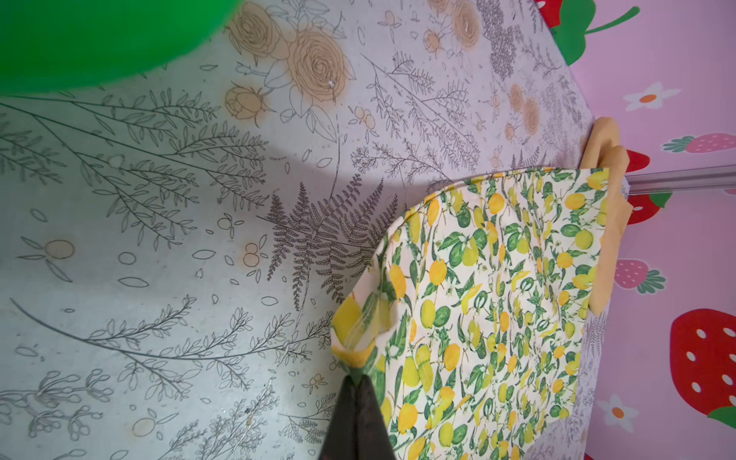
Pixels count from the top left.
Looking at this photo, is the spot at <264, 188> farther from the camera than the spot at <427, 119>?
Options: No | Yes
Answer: No
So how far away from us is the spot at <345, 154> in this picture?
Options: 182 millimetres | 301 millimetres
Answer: 182 millimetres
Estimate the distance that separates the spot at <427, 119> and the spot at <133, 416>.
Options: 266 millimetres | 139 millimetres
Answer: 266 millimetres
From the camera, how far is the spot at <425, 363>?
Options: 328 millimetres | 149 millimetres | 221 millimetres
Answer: 221 millimetres
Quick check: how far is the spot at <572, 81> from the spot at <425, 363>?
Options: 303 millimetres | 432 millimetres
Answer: 432 millimetres
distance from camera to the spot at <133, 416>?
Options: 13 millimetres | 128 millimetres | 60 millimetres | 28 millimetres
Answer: 128 millimetres
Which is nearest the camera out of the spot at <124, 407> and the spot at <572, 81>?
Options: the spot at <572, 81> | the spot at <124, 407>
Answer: the spot at <124, 407>
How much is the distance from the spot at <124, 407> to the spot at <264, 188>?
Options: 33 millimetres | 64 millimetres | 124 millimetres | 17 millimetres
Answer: 124 millimetres
